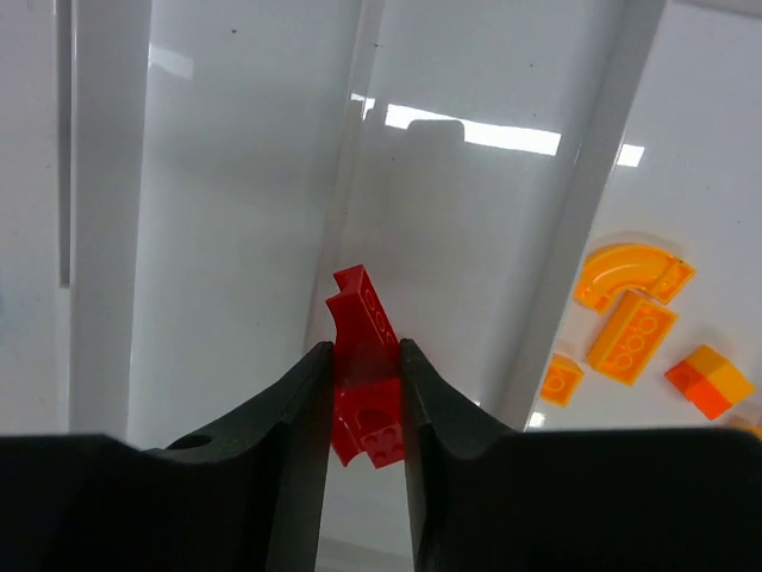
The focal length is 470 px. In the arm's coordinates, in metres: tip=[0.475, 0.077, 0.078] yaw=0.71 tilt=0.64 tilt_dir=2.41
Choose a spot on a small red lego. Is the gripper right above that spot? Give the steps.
Small red lego: at (366, 348)
Spot straight below the gripper: (366, 350)
Error right in the picture ~ 0.000 m
Error up in the picture ~ 0.003 m
Picture right, in the arm's axes = (cos(yaw), sin(yaw)) = (cos(0.71), sin(0.71)) = (0.758, 0.652)
Picture up, in the arm's axes = (-sin(yaw), cos(yaw)) = (-0.652, 0.758)
Move = error right * picture right + error up * picture up = 0.000 * (0.758, 0.652) + 0.003 * (-0.652, 0.758) = (-0.002, 0.002) m
New position = tip + move = (0.475, 0.077) + (-0.002, 0.002) = (0.473, 0.079) m
Distance to move = sqrt((-0.002)**2 + 0.002**2) = 0.003 m
Lined up (within 0.02 m)? 0.003 < 0.02, so yes
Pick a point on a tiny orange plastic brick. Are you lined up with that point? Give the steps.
Tiny orange plastic brick: at (564, 374)
Spot straight below the gripper: (366, 350)
Error right in the picture ~ 0.071 m
Error up in the picture ~ -0.020 m
Picture right, in the arm's axes = (cos(yaw), sin(yaw)) = (cos(0.71), sin(0.71)) = (0.758, 0.652)
Picture up, in the arm's axes = (-sin(yaw), cos(yaw)) = (-0.652, 0.758)
Move = error right * picture right + error up * picture up = 0.071 * (0.758, 0.652) + (-0.020) * (-0.652, 0.758) = (0.067, 0.031) m
New position = tip + move = (0.475, 0.077) + (0.067, 0.031) = (0.542, 0.108) m
Distance to move = sqrt(0.067**2 + 0.031**2) = 0.074 m
Lined up (within 0.02 m)? 0.074 >= 0.02, so no
